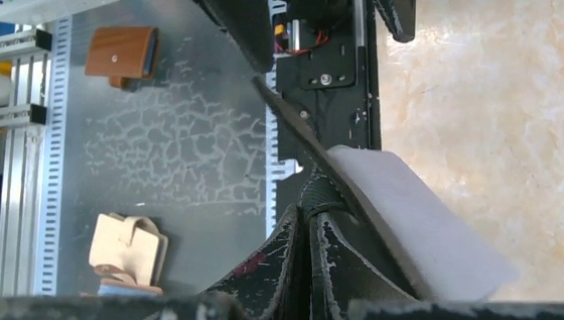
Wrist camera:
The spot at pixel <133, 209> sits 0.62 metres from the camera.
Along the camera's viewing axis, the spot at pixel <28, 13> is 0.65 metres out.
The image puts the spot at pixel <253, 98> at a depth of 0.57 metres.
Looking through the camera, the spot at pixel <123, 107> is about 0.65 metres away.
In this photo, of the spot at pixel <109, 117> and the spot at pixel <465, 16>, the more distant one is the spot at pixel <109, 117>.
The camera sees the spot at pixel <219, 52> at a depth of 0.59 metres.
Going straight from the spot at pixel <123, 107> to the spot at pixel <253, 98> covers 0.21 metres.
The direct distance between the spot at pixel <465, 16> and the spot at pixel <109, 117> works out to 0.50 metres.
